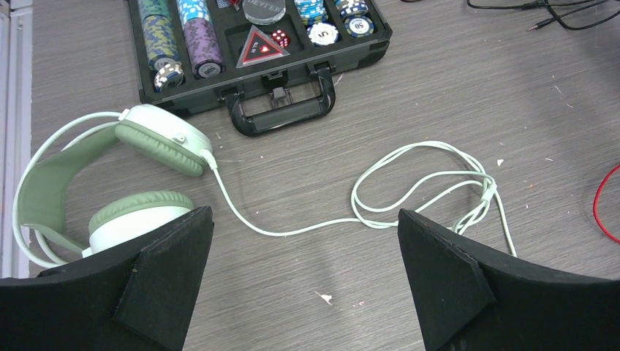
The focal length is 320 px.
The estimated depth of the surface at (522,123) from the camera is 16.8 in.
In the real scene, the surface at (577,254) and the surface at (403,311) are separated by 8.6 in, point to point.
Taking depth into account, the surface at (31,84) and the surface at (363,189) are 19.5 in apart.
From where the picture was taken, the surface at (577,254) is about 14.4 in away.
